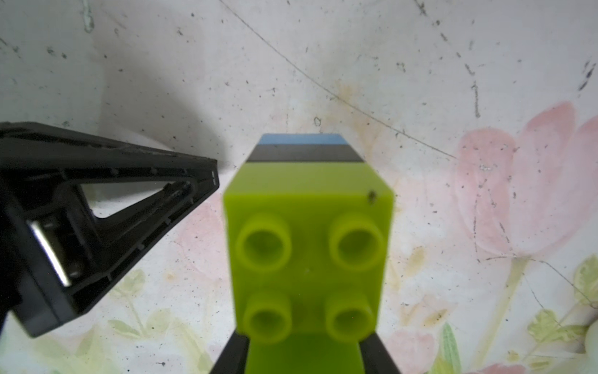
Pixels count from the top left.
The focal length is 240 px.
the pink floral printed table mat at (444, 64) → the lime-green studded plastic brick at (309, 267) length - 13 cm
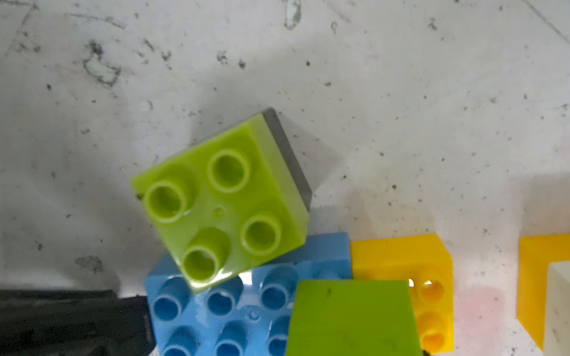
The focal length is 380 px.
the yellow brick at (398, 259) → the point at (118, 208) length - 10 cm
